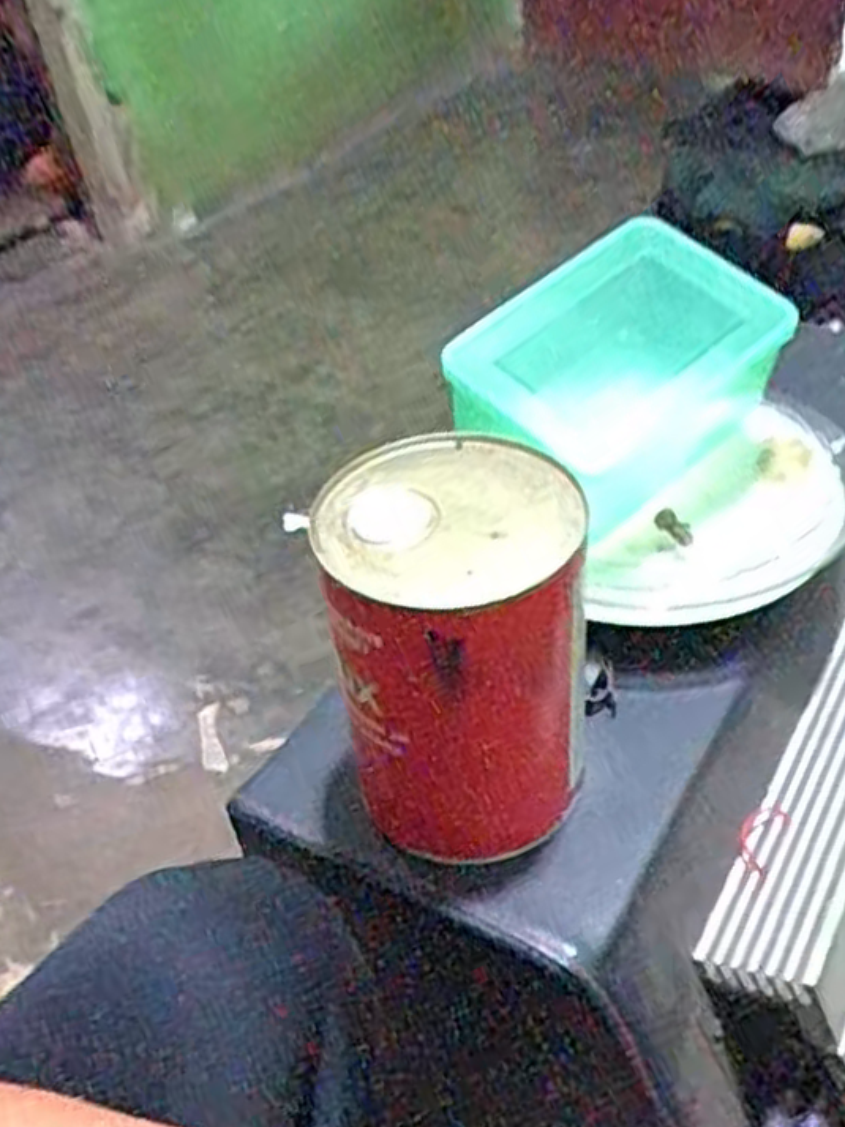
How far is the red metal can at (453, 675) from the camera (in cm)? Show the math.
Endpoints: (435, 434), (435, 862)
True size ≈ 17.3 cm
Apparent size = 862 - 434 = 428 px
Focal length ≈ 1040 px
Distance = focal length · true size / apparent size = 1040 · 17.3 / 428 = 42.0 cm
